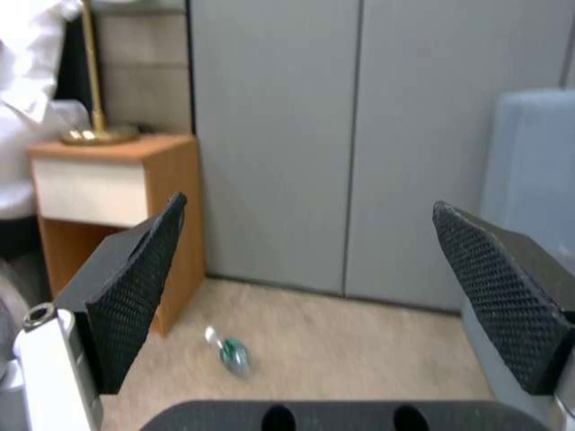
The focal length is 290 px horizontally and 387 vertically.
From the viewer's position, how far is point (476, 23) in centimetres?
77.8

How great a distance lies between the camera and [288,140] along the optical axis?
37.84 inches

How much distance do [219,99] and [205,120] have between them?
0.249ft

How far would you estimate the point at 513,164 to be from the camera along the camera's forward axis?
69.3 centimetres

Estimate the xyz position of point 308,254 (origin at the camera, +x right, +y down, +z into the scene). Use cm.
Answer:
(7.3, 10.2, 103.9)

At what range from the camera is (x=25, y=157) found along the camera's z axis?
2.652 ft

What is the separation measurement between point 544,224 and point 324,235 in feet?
1.918

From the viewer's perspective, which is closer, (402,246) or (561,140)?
(561,140)

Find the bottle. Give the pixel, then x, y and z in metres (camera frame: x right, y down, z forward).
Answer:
[231, 353], at (-0.144, 0.263, 0.743)

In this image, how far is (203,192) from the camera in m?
1.070

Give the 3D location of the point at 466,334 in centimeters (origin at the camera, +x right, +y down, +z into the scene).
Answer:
(55.0, 27.4, 89.3)

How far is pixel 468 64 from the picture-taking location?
803 millimetres

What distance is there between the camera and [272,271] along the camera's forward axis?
108.6cm

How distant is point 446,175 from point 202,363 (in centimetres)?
81.7

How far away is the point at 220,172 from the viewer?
40.82 inches

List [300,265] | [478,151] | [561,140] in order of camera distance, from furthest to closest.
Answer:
[300,265], [478,151], [561,140]

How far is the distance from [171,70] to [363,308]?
2.931 ft

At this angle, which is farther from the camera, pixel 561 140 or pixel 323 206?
pixel 323 206
